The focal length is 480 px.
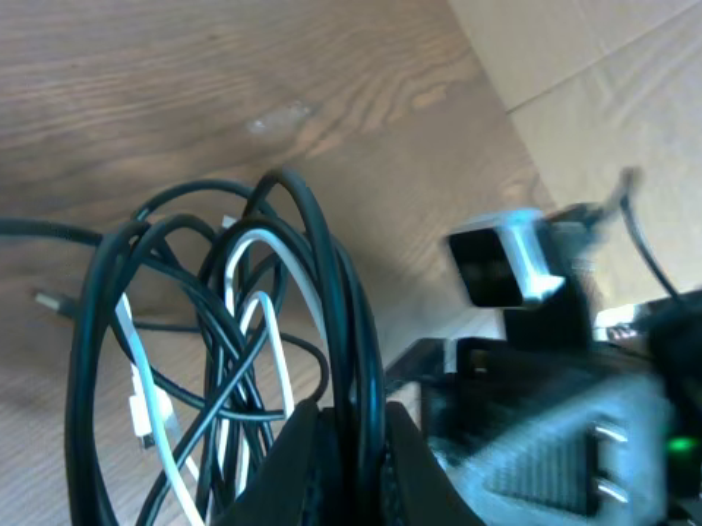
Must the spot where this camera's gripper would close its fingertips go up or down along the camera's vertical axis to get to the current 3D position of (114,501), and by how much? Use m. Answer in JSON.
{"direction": "down", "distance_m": 0.100}

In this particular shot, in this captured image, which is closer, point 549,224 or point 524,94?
point 549,224

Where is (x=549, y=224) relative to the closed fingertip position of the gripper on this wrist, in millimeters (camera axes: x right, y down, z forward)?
(84, -50, 105)

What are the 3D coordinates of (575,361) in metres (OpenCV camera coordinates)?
(0.086, 0.038, 0.179)

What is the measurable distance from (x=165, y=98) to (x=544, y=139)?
0.678m

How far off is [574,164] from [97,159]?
0.765m

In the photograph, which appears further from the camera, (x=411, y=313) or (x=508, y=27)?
(x=508, y=27)

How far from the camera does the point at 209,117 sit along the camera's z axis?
39.3 cm

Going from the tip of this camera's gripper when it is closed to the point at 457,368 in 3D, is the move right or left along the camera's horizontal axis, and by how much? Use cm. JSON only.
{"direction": "right", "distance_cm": 4.9}

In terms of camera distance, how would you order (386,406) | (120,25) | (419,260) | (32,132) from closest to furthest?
(386,406), (32,132), (120,25), (419,260)

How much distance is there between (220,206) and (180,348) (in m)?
0.116

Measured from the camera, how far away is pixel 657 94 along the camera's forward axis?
2.355 ft

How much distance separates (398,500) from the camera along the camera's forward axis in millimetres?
61

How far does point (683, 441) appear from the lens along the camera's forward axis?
181 millimetres

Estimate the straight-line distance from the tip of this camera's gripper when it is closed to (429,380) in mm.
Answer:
127

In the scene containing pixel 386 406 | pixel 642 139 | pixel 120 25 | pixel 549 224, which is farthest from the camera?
pixel 642 139

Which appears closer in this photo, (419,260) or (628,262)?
(419,260)

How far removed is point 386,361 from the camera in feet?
1.456

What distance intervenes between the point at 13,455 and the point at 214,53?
33.8cm

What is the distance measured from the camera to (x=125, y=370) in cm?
28.9

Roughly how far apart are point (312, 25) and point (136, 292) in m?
0.372

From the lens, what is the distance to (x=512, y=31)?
784mm

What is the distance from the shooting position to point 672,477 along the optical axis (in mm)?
179

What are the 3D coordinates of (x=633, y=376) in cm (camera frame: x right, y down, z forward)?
(9.6, 3.9, 15.9)

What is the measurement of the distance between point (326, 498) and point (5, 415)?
24.7cm

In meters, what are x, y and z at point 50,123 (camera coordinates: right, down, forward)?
(-0.193, -0.090, 0.305)

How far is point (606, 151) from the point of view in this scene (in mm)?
791
